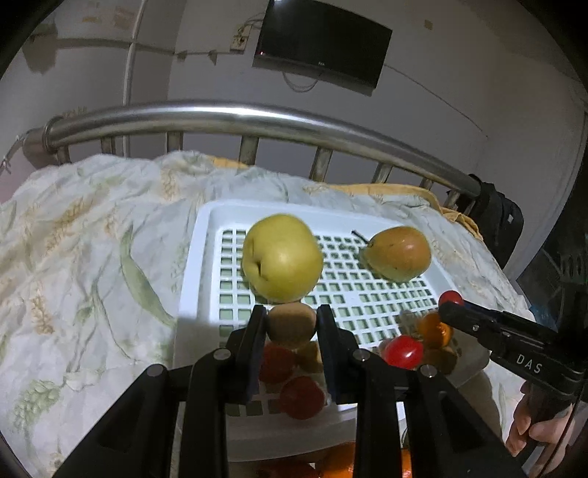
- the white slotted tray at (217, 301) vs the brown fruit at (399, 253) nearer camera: The white slotted tray
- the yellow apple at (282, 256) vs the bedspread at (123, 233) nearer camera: The yellow apple
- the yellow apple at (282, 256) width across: 6.2 centimetres
